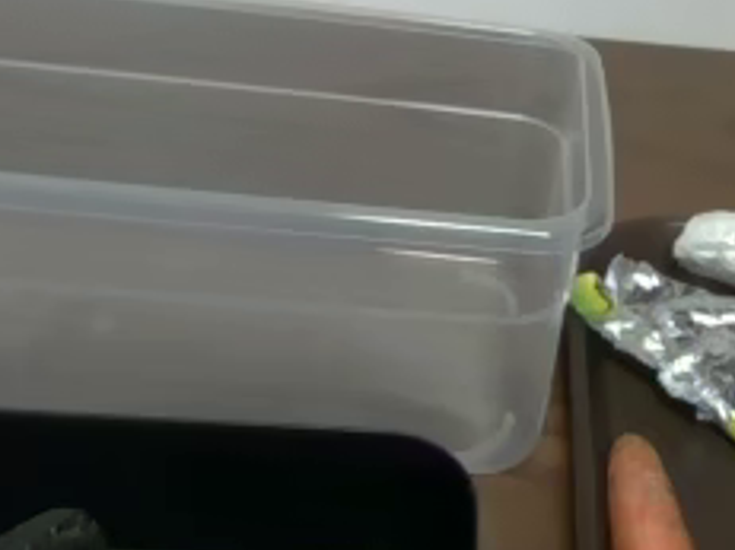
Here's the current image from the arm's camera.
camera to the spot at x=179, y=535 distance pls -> around 295 mm
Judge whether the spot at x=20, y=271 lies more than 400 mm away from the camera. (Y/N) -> N
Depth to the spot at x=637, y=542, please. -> around 273 mm
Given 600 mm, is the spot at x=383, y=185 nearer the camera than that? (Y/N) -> Y
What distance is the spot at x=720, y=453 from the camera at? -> around 322 mm
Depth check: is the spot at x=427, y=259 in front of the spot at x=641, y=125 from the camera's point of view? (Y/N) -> Y
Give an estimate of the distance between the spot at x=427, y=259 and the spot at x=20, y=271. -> around 101 mm
